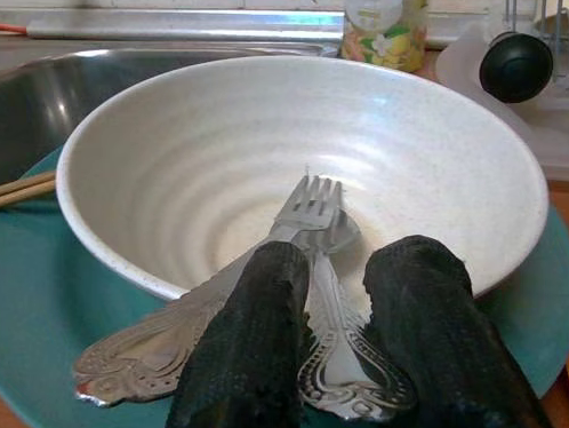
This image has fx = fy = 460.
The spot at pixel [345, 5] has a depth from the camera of 0.441 meters.
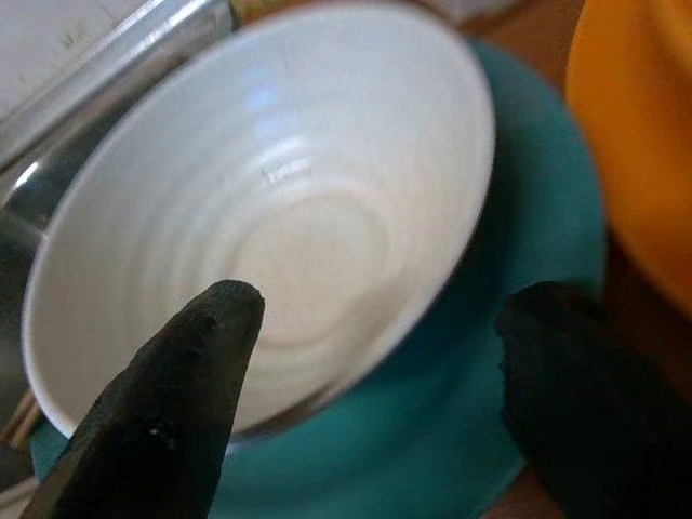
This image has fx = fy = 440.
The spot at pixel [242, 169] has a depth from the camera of 0.192 meters.
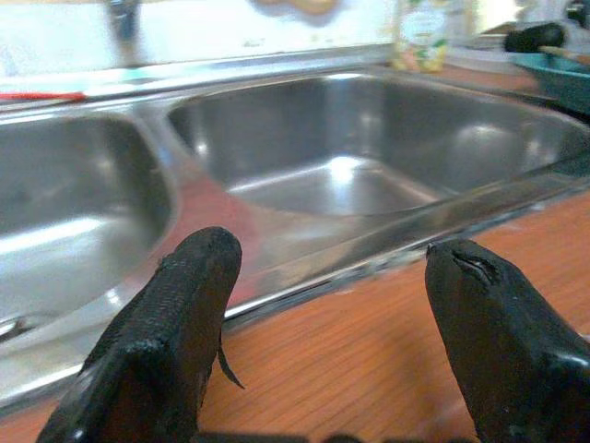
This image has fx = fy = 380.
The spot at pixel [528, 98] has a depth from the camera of 0.414 meters.
